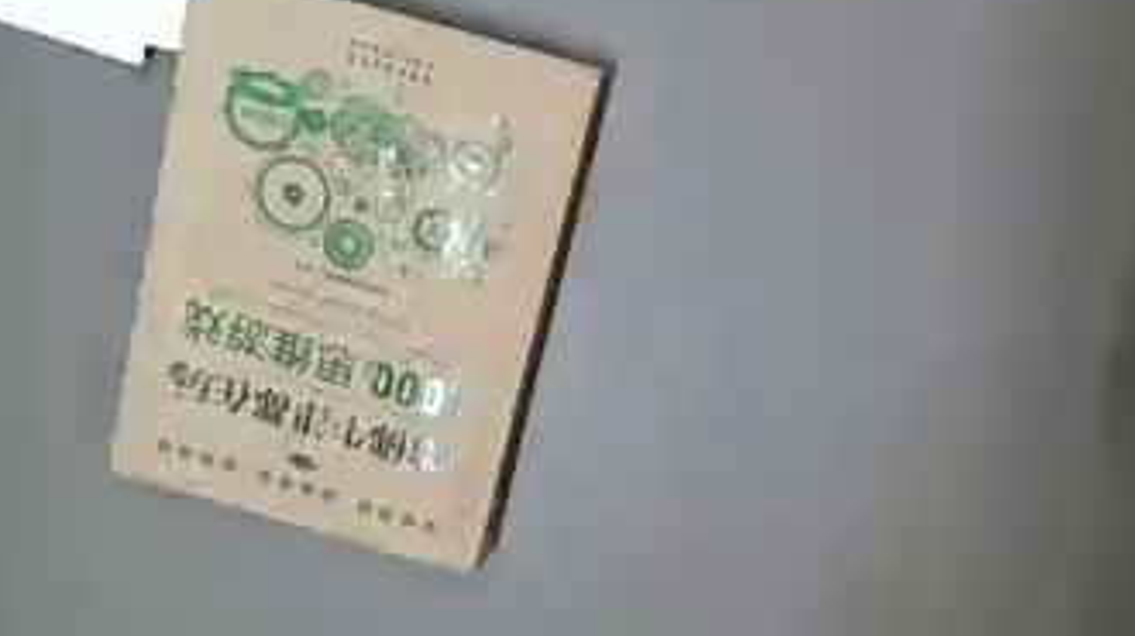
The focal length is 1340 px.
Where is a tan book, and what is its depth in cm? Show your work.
Location: (369, 173)
Opposite edges: (280, 520), (403, 19)
Apparent span = sqrt((403 - 280)^2 + (520 - 19)^2) = 516 px
True span: about 23.0 cm
Depth = focal length * true span / apparent span = 1340 * 23.0 / 516 = 59.7 cm
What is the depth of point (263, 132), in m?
0.553
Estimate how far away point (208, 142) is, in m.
0.556
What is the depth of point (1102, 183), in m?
0.558
